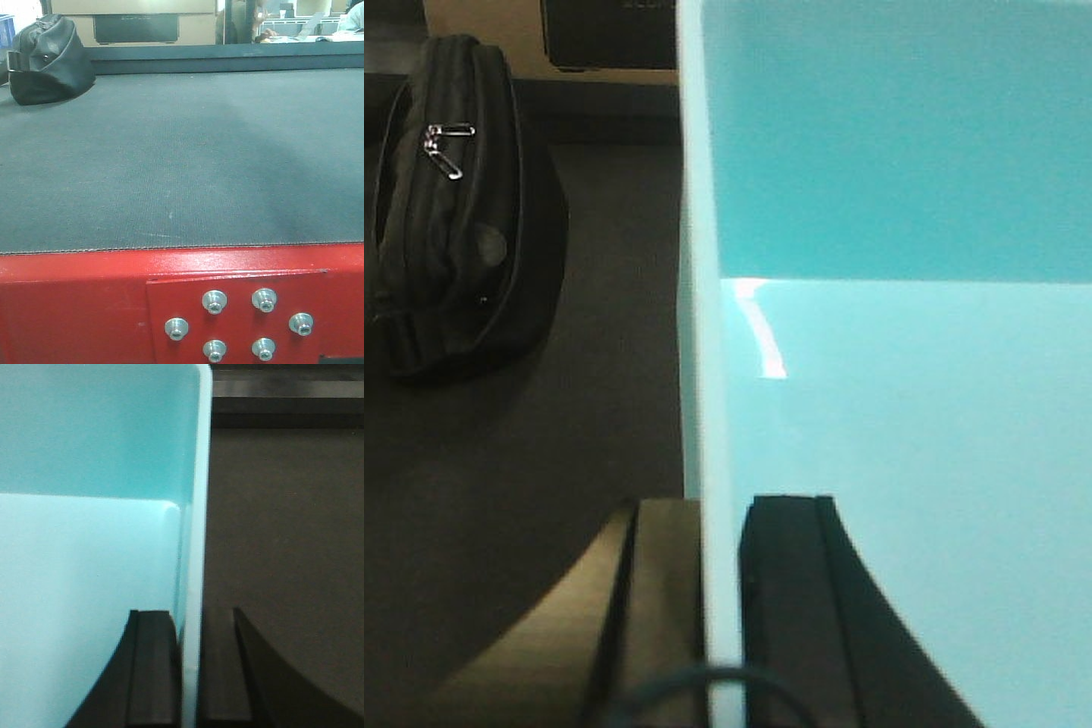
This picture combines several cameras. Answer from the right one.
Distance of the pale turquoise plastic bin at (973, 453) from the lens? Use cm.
22.3
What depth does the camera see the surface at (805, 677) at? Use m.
0.074
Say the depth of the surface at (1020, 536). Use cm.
21.4
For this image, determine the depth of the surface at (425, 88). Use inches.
25.1
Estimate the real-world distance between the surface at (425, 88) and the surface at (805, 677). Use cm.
67.8
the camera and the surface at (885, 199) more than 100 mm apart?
Yes.
